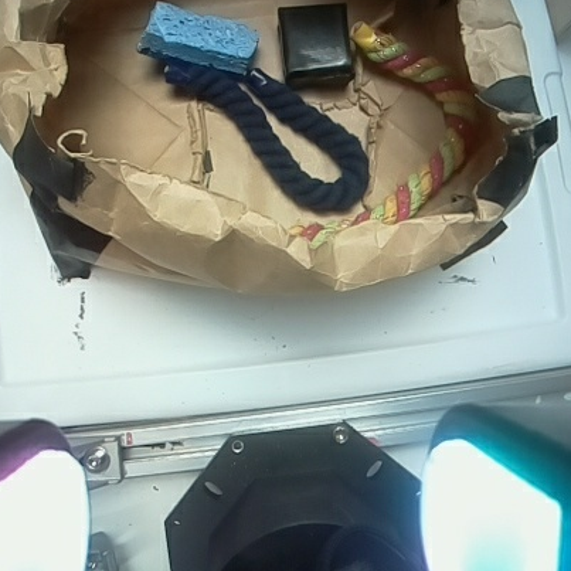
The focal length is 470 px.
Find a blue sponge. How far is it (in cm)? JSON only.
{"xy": [179, 34], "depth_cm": 28.8}
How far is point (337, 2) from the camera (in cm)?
31.1
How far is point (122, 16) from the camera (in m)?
0.315
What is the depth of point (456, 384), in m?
0.324
